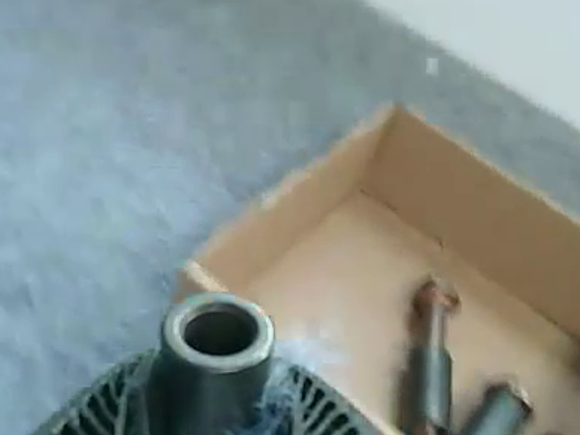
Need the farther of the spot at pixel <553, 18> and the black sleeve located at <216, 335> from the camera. The spot at pixel <553, 18>.
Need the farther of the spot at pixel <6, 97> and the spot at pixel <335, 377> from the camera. The spot at pixel <6, 97>.
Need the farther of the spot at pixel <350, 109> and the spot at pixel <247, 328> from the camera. The spot at pixel <350, 109>.
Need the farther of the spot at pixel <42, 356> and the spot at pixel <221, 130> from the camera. The spot at pixel <221, 130>.
